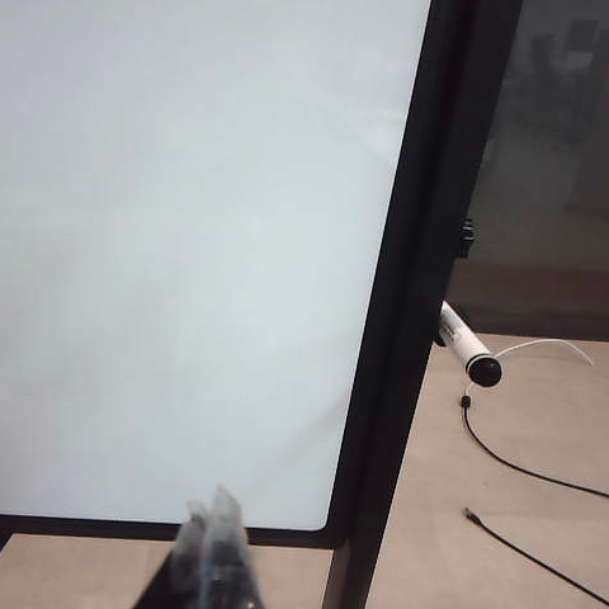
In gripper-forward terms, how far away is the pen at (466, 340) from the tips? Looks like 0.179 meters.
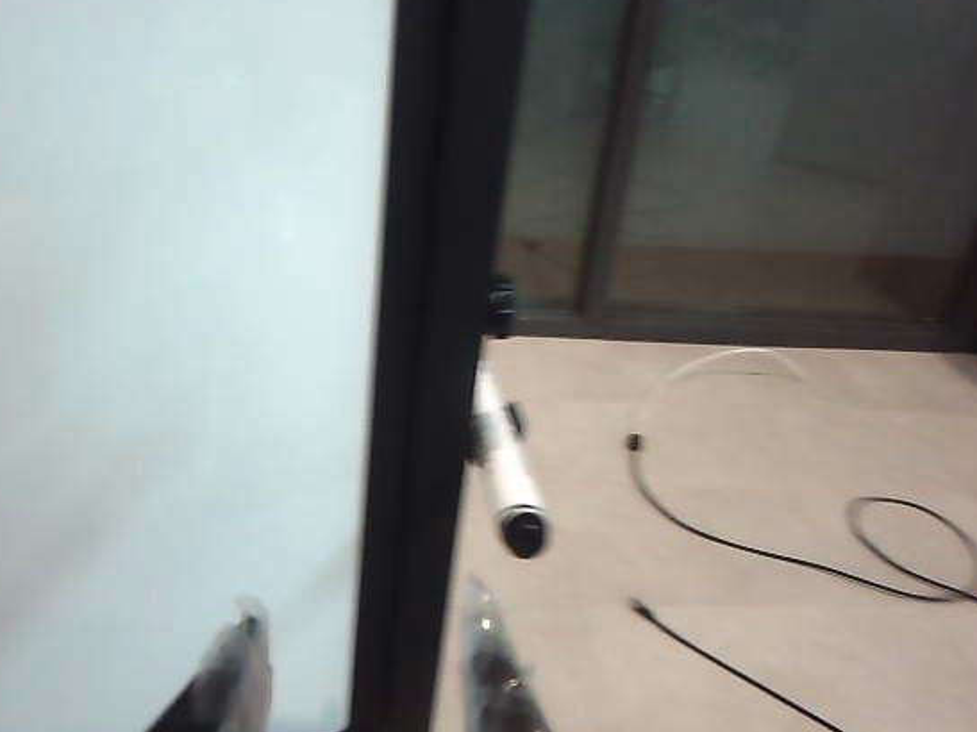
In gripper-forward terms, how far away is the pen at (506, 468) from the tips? Looks like 0.137 meters.
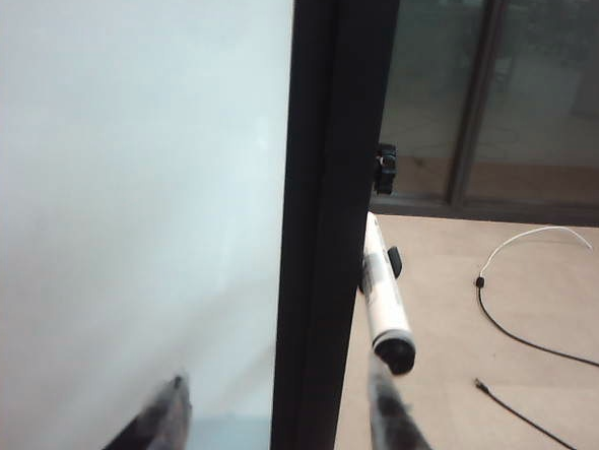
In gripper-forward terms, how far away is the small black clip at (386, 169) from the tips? Looks like 0.109 meters.
